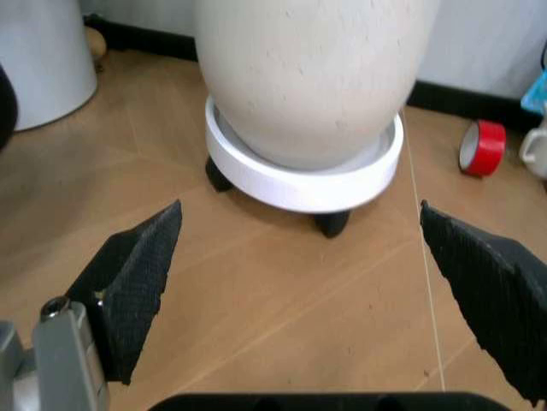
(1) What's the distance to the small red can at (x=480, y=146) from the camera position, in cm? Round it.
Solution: roughly 59 cm
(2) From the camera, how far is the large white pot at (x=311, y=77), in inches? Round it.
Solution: roughly 14 in
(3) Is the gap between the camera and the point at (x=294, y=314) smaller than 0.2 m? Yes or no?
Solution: no
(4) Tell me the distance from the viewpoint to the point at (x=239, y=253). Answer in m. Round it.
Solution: roughly 0.48 m
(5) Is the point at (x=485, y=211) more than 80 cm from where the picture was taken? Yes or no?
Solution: no
